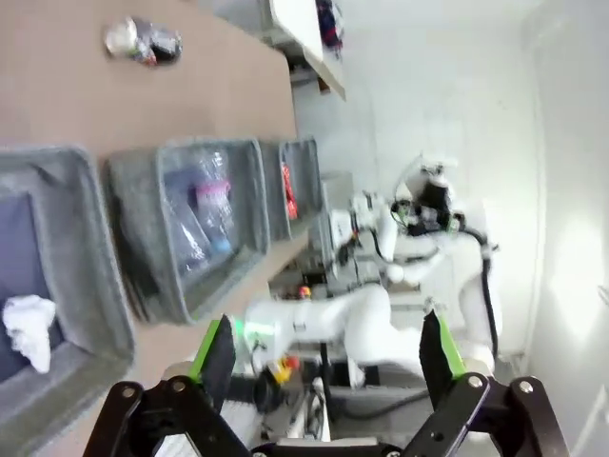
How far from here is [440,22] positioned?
9.355ft

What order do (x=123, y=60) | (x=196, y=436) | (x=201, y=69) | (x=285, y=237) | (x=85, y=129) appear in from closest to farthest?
(x=196, y=436) → (x=85, y=129) → (x=123, y=60) → (x=201, y=69) → (x=285, y=237)

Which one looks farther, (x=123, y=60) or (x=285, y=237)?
(x=285, y=237)

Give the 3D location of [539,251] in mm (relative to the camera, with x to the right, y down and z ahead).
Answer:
(2498, 188, 3168)

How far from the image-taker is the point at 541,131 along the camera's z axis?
285.6 centimetres

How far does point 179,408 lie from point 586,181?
9.843 ft

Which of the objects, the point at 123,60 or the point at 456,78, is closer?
the point at 123,60

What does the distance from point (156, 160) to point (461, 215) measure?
2.020 ft

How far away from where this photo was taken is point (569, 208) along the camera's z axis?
2.420 m

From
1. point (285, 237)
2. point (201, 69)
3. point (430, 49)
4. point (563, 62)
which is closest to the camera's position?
point (201, 69)

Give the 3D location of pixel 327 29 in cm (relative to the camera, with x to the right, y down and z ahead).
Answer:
(12.9, -139.6, 207.3)

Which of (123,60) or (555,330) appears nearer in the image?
(123,60)

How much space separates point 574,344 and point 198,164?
10.419 feet

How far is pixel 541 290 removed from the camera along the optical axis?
10.253 ft

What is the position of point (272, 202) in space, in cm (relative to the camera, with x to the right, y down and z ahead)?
(-7.3, -6.5, 69.3)

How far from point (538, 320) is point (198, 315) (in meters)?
3.957

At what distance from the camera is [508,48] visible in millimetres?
2783

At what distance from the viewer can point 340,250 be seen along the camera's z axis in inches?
80.99

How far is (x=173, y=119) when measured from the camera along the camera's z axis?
1.572ft

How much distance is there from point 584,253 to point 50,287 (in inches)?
122.46

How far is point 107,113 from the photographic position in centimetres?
35.4

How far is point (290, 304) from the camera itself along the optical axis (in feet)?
3.109

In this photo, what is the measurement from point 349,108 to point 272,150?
3054mm
